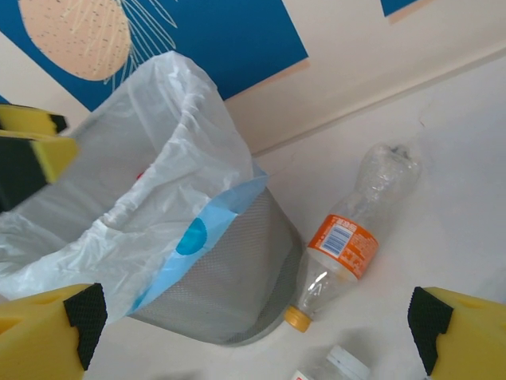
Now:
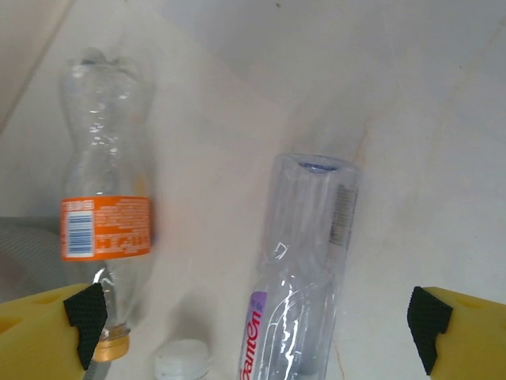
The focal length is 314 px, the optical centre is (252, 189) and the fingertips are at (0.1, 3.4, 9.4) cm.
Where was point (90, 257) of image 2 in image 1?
[335, 257]
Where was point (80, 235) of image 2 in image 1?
[336, 241]
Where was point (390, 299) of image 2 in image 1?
out of view
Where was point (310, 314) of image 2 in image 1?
out of view
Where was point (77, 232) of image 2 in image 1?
[335, 238]
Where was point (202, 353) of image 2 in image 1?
[369, 369]
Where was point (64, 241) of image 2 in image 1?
[322, 238]
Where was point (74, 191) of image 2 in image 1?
[344, 214]
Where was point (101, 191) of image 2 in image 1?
[363, 225]
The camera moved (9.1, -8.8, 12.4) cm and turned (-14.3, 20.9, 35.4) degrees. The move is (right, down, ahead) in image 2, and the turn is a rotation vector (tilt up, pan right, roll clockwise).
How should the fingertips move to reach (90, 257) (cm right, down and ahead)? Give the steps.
Match in image 1: (335, 257)
Lens distortion: small
With the camera's turn undone = (335, 257) rotated by (14.3, -20.9, -35.4) degrees = (224, 157)
Parallax in x = 224 - 90 = 134 px
Pixels from centre = 224 - 252 = -28 px
Depth = (focal length * move right - pixels from centre * move ahead) / parallax = (314 * 9.1 - (-28) * 12.4) / 134 = (2857.4 - (-347.2)) / 134 = 3204.6 / 134 = 23.9 cm
Right of the camera: about -12.4 cm
Down from the camera: about 5.3 cm
From the fingertips = (right, down, depth) - fingertips = (-12.4, 5.3, 23.9) - (0.1, 3.4, 9.4) = (-12.5, 1.9, 14.5) cm
Is that point where the fingertips would close? no
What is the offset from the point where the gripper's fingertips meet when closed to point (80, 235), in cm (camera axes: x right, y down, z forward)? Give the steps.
Match in image 1: (336, 241)
Lens distortion: small
With the camera's turn undone = (336, 241) rotated by (14.3, -20.9, -35.4) degrees = (216, 143)
Parallax in x = 216 - 80 = 136 px
Pixels from centre = 216 - 252 = -36 px
Depth = (focal length * move right - pixels from centre * move ahead) / parallax = (314 * 9.1 - (-36) * 12.4) / 136 = (2857.4 - (-446.4)) / 136 = 3303.8 / 136 = 24.3 cm
Right of the camera = (x - centre x) * depth / focal length = (80 - 252) * 24.3 / 314 = -13.3 cm
Down from the camera = (y - centre y) * depth / focal length = (235 - 189) * 24.3 / 314 = 3.6 cm
From the fingertips = (right, down, depth) - fingertips = (-13.3, 3.6, 24.3) - (0.1, 3.4, 9.4) = (-13.4, 0.2, 14.9) cm
Is that point where the fingertips would close? no
